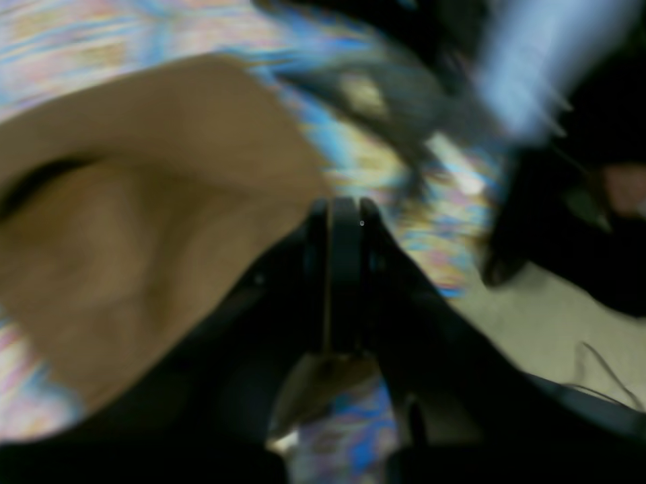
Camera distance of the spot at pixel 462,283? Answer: about 0.227 meters
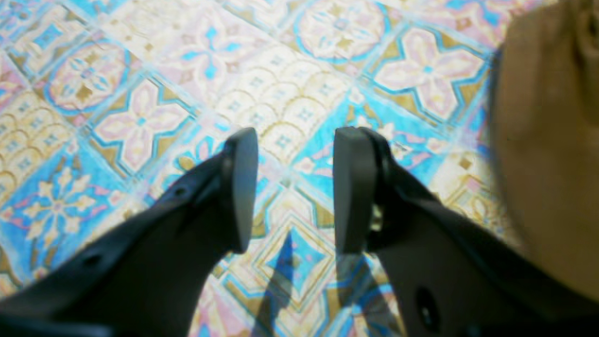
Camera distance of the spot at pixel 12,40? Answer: about 0.340 meters
